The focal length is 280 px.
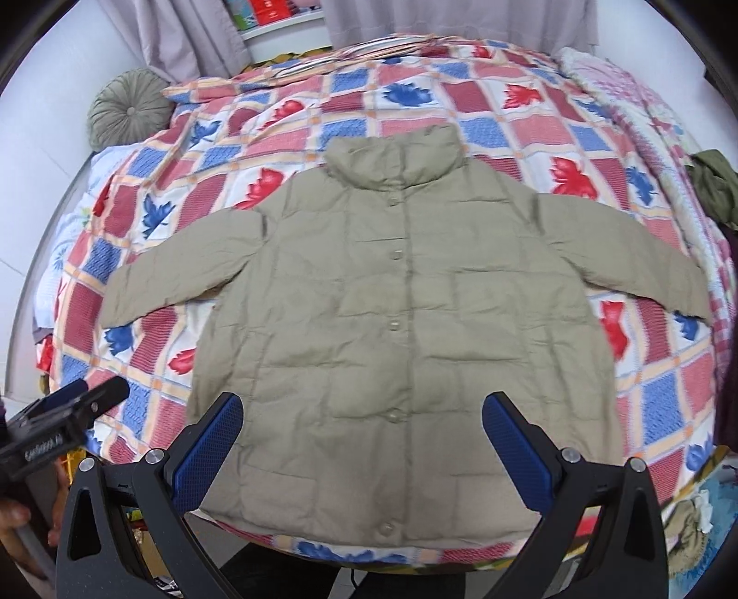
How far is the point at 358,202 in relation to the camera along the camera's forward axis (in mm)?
426

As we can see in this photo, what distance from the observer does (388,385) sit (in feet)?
0.98

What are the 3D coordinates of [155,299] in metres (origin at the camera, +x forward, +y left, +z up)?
(0.414, 0.375, 0.027)

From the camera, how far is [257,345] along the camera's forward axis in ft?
1.14

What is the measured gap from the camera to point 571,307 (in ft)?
0.95

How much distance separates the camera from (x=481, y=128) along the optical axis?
1.502ft

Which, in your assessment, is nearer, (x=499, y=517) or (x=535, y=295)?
(x=499, y=517)

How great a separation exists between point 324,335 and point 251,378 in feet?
0.36

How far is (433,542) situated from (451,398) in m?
0.16

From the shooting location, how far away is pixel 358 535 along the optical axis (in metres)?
0.22

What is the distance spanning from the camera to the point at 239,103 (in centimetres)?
56.7

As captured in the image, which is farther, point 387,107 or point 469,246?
point 387,107

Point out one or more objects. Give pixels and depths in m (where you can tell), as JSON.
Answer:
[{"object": "round green cushion", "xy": [129, 108]}, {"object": "khaki padded jacket", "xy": [396, 322], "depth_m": 0.334}]

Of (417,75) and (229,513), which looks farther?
(417,75)

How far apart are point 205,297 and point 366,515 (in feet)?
1.31

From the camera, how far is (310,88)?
562 millimetres

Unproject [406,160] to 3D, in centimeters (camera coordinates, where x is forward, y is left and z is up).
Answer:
(40.4, -7.2, 24.9)

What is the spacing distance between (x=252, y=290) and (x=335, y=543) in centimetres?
34.3
